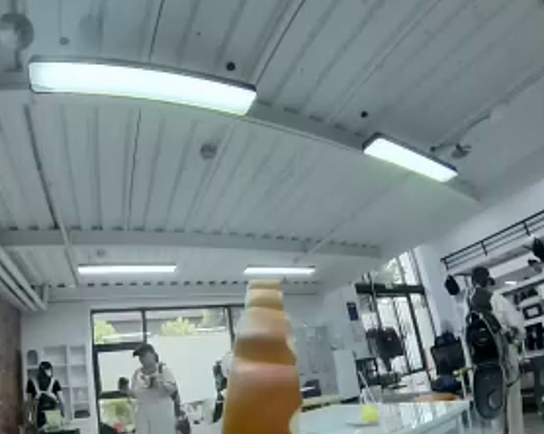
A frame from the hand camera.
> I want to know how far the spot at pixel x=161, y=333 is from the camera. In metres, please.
4.53 metres
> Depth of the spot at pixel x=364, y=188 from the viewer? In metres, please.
3.56 metres
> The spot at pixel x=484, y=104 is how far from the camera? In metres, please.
2.54 metres
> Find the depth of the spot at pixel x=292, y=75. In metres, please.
2.18 metres
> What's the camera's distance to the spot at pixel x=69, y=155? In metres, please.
2.26 metres
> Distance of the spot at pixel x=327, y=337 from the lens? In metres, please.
5.37 metres
